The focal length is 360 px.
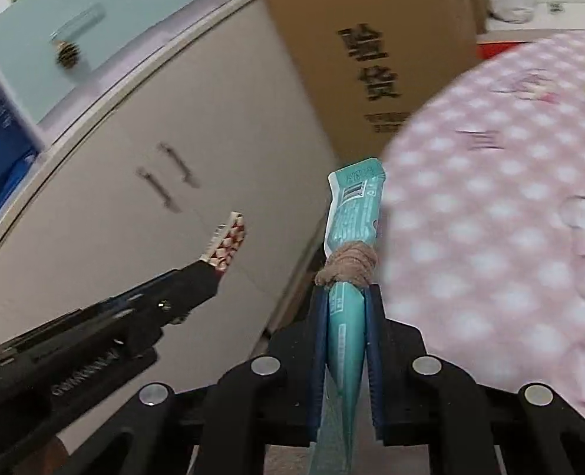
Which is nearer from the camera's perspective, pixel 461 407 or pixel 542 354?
pixel 461 407

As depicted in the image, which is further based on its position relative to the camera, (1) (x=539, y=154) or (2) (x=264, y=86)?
(2) (x=264, y=86)

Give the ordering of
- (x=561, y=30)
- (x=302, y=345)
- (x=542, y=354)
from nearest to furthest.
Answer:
1. (x=302, y=345)
2. (x=542, y=354)
3. (x=561, y=30)

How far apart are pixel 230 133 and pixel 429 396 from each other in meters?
0.811

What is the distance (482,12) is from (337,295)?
118.9cm

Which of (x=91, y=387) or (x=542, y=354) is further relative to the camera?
(x=542, y=354)

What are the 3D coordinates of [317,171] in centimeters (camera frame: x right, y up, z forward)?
(7.5, 20.3, 110.8)

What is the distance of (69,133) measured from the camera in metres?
0.549

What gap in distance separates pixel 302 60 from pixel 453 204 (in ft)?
2.790

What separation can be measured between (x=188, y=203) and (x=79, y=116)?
30.6 centimetres

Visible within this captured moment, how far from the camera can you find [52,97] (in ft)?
1.823

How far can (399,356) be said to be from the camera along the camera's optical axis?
0.085 meters

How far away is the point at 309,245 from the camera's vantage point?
1.128m

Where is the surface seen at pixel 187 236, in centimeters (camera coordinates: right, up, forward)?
(-22.7, 0.0, 75.9)

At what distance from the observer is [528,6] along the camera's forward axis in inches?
32.37

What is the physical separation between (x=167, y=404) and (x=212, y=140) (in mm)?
762

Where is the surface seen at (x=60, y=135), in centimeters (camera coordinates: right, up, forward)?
(-47.2, 18.5, 59.7)

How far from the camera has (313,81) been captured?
944mm

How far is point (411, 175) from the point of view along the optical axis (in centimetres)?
21.2

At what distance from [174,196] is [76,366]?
2.228ft

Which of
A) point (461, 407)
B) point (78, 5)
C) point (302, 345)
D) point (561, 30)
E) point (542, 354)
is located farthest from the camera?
point (561, 30)

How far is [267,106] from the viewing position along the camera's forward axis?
0.891m

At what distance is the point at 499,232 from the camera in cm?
16.0
